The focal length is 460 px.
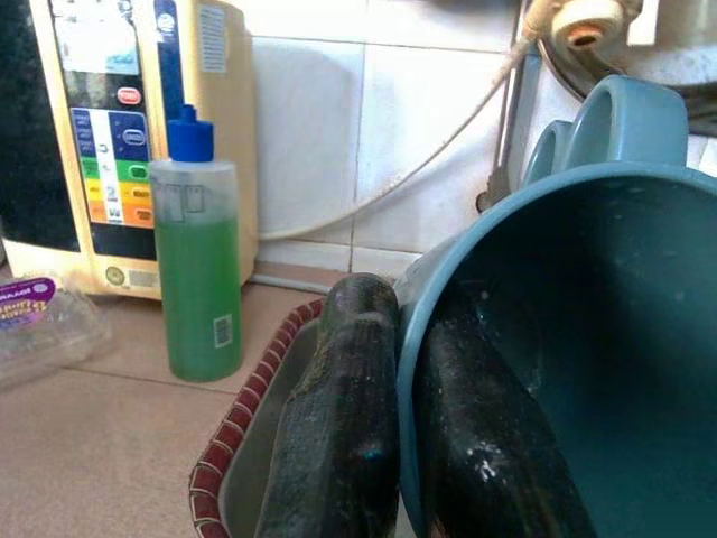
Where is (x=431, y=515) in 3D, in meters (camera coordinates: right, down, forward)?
(0.010, 0.035, 0.063)

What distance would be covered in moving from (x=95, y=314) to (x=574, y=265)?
1.315ft

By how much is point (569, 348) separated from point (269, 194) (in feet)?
1.567

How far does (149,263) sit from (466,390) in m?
0.417

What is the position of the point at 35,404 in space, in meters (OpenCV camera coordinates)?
(-0.239, 0.102, 0.328)

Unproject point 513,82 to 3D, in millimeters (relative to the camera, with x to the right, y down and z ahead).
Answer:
(162, -193, 470)

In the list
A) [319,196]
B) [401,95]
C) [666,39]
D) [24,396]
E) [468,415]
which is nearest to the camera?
[468,415]

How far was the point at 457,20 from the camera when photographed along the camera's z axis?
483mm

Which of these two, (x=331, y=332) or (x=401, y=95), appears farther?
(x=401, y=95)

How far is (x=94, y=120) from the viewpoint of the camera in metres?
0.375

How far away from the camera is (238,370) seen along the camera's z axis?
0.383 m

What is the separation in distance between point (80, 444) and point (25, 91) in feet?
0.957

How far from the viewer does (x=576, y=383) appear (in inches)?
5.57

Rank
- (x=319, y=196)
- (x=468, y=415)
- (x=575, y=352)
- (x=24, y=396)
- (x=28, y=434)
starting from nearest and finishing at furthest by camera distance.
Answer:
1. (x=468, y=415)
2. (x=575, y=352)
3. (x=28, y=434)
4. (x=24, y=396)
5. (x=319, y=196)

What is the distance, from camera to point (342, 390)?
0.061 meters

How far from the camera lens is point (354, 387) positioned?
0.061 m

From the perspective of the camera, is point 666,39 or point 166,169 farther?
point 666,39

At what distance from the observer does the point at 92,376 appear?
36.1 cm

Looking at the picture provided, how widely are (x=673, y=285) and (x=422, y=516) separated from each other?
0.294 ft

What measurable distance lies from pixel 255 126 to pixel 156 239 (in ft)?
0.858

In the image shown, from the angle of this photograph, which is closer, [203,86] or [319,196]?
[203,86]

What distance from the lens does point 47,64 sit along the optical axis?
0.364 metres

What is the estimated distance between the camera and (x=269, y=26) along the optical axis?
0.508 metres
